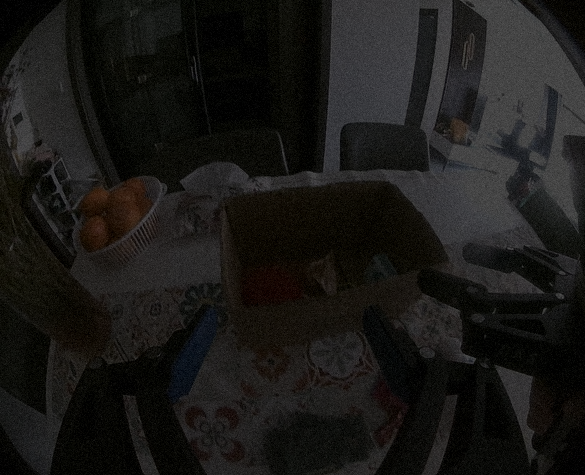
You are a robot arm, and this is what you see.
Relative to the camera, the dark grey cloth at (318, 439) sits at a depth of 18.9 centimetres.
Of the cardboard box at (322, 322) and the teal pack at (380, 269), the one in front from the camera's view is the cardboard box.
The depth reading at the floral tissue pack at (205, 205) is 40.4 centimetres.
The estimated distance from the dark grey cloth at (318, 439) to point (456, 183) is 79.6 centimetres.
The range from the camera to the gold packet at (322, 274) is 30.9 centimetres.
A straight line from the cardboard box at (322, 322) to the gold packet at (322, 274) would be 9.0 centimetres long.
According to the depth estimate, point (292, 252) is 35.9 centimetres from the camera.
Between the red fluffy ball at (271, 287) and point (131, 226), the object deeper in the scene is point (131, 226).
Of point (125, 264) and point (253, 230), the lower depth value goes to point (253, 230).
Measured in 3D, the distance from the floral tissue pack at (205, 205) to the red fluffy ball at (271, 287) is 23.3 centimetres.
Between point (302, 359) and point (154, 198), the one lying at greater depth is point (154, 198).
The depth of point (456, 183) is 58.6 centimetres.
